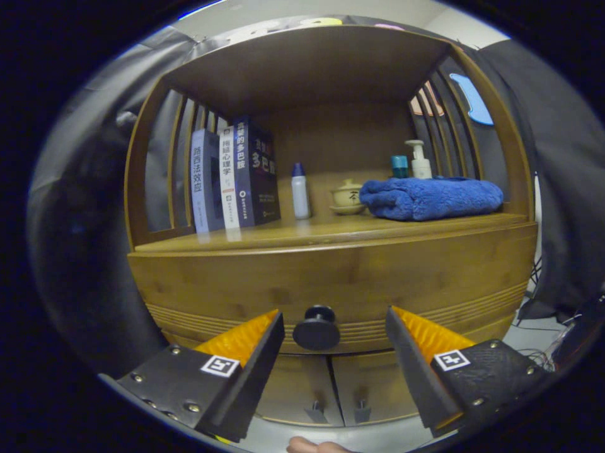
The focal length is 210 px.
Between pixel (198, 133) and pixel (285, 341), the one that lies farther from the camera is pixel (198, 133).
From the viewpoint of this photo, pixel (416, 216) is 7 in away.
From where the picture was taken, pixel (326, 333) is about 5 in away.
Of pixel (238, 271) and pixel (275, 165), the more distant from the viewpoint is pixel (275, 165).
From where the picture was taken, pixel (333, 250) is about 6 in away.
